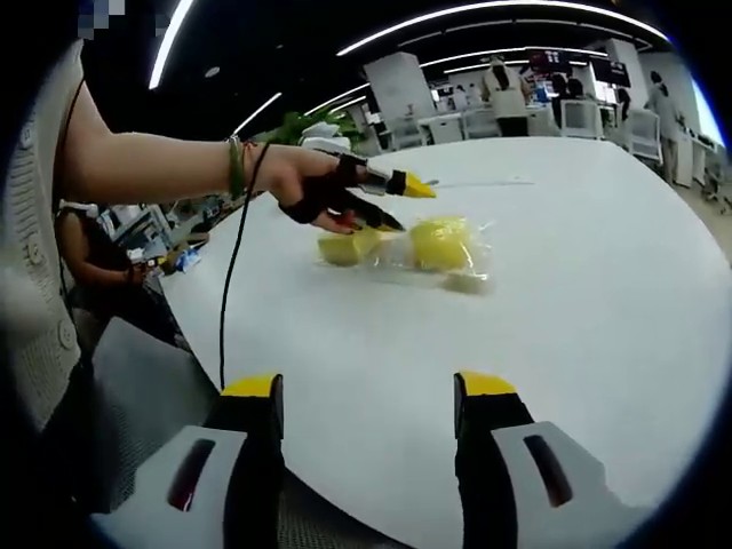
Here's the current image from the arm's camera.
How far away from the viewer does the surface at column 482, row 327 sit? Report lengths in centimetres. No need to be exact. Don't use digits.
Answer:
twenty centimetres
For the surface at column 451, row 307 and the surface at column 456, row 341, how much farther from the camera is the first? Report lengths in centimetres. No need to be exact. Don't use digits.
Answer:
four centimetres
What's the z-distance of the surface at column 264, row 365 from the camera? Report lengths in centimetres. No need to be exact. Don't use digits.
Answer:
twenty-six centimetres
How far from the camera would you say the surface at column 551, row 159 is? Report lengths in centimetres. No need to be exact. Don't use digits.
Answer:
forty-seven centimetres
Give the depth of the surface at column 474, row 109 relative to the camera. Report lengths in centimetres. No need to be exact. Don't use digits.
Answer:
two hundred thirty centimetres
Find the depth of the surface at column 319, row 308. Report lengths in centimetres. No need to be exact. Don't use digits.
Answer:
thirty-two centimetres
